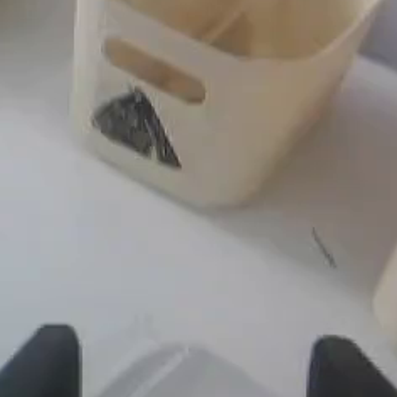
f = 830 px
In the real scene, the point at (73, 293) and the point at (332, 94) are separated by 280 mm, point to point.
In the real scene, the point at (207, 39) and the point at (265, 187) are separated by 183 mm, point to point.
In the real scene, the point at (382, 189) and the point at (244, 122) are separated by 175 mm, point to point.
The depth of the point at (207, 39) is 749 mm.
